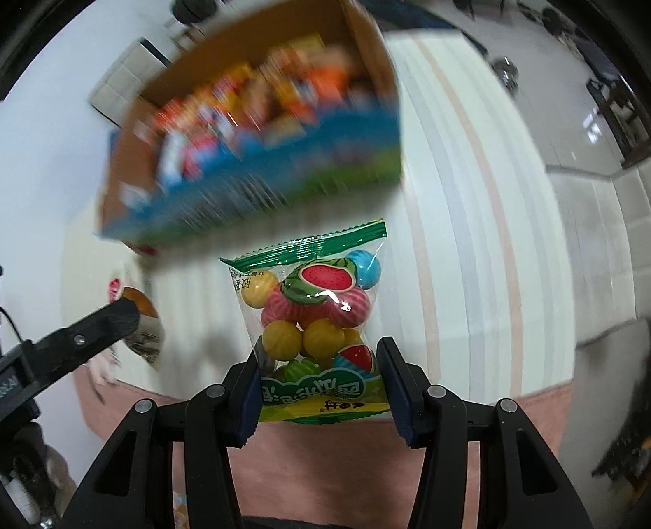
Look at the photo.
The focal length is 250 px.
Query: Distance of point (504, 215) from the lens?
Result: Roughly 0.180 meters
Query: Checking: how far is point (328, 445) from my camera right now?
Result: Roughly 0.201 meters
Query: Given point (161, 363) and point (417, 245), return the one closer to the camera.
Result: Point (417, 245)
Query: Point (501, 200) or point (270, 367): which one is farther away from the camera?
Result: Point (501, 200)
Query: Given 0.3 meters, is point (351, 158) nearer the camera than that? Return a boolean.
Result: True
